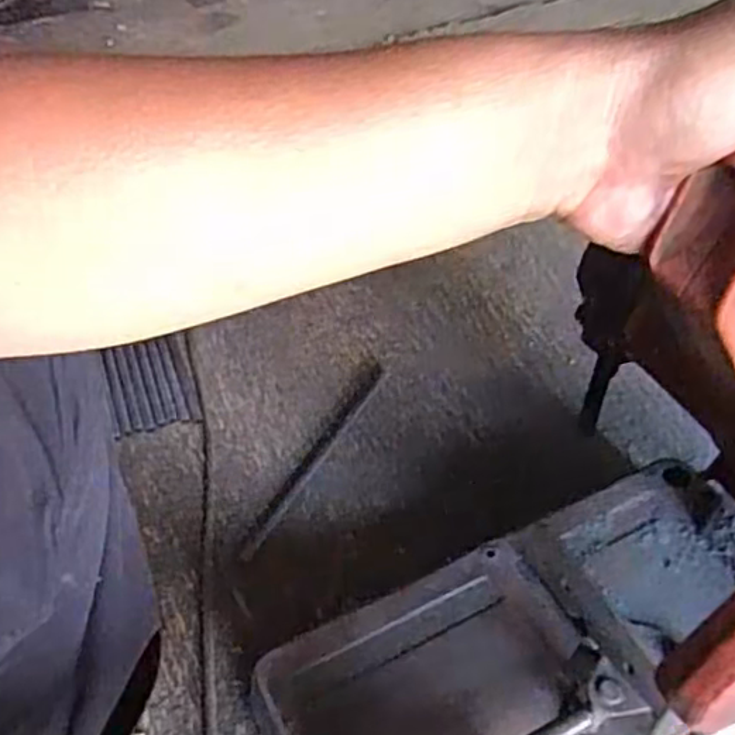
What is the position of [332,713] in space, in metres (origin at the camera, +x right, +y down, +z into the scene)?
(-0.027, 0.260, 0.584)

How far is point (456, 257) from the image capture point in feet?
3.350

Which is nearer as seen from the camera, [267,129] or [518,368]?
[267,129]

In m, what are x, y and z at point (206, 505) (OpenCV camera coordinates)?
(-0.159, 0.137, 0.774)

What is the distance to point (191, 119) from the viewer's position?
0.797ft

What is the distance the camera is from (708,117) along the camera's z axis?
22.6 cm

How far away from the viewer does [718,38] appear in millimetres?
224

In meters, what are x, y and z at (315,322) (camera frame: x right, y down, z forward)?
(-0.062, -0.052, 0.946)

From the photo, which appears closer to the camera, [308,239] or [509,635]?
[308,239]

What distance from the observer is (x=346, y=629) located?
62.4 centimetres

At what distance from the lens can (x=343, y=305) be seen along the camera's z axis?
96.0 cm

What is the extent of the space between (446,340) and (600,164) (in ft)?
2.303

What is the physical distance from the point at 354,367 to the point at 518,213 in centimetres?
64.4

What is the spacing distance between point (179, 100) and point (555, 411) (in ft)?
2.273

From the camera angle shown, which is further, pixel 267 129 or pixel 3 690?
pixel 3 690

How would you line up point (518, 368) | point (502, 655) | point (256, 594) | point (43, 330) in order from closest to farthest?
point (43, 330), point (502, 655), point (256, 594), point (518, 368)

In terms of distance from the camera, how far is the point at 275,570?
2.399ft

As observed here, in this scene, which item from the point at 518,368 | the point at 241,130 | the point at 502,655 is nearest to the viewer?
the point at 241,130

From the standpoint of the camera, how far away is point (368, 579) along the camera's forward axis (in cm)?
73.4

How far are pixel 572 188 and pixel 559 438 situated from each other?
621mm

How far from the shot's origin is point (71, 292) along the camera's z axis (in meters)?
0.264

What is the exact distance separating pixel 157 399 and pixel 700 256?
68.4cm

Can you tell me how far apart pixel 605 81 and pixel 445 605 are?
495 mm
